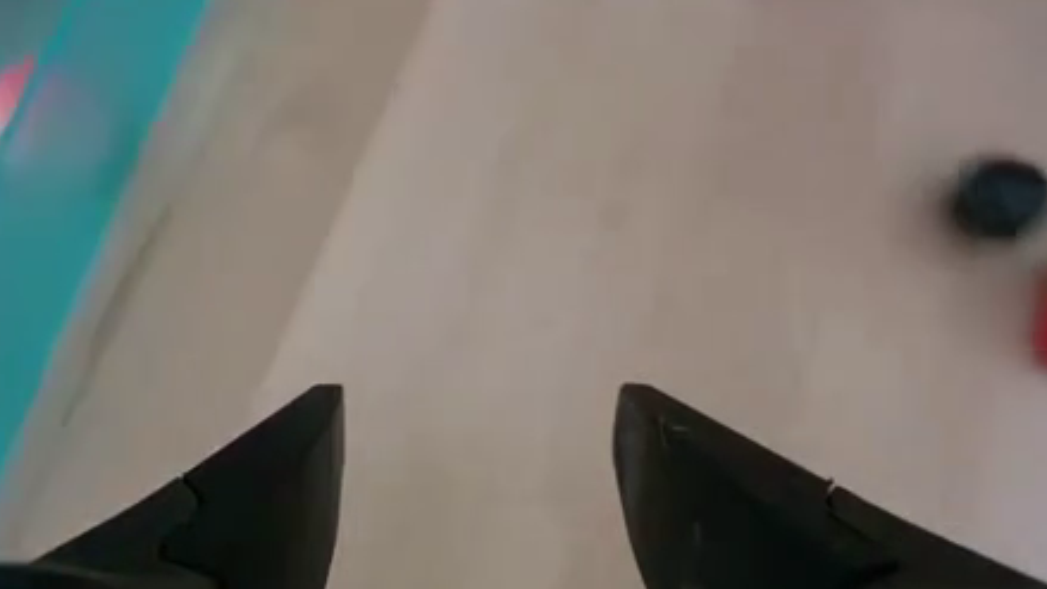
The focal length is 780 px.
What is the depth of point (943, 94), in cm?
23.6
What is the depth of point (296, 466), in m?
0.078
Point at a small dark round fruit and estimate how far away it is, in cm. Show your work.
Position in the image: (1002, 196)
Edges: (1000, 158), (1000, 239)
Span in the image = 239 - 158 = 81 px
Actual span ≈ 2.2 cm
Depth = focal length * actual span / span in the image = 780 * 2.2 / 81 = 21.2 cm
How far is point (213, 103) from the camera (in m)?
0.237
